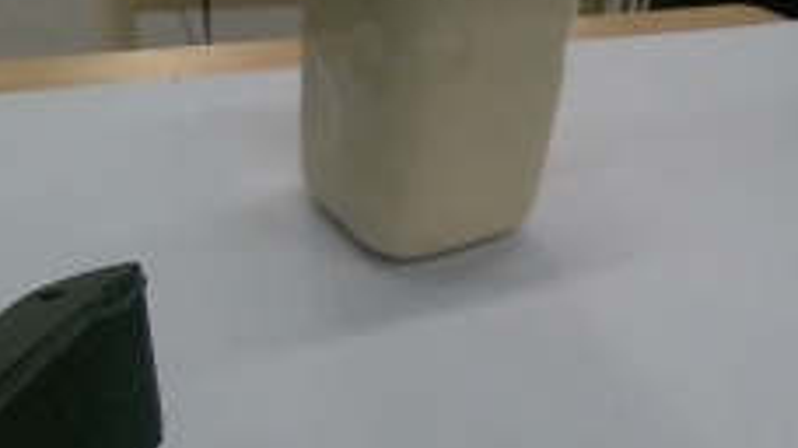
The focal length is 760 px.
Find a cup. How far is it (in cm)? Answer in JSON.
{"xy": [432, 54], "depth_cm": 23.9}
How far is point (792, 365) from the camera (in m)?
0.273
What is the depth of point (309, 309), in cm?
26.6
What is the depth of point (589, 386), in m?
0.252
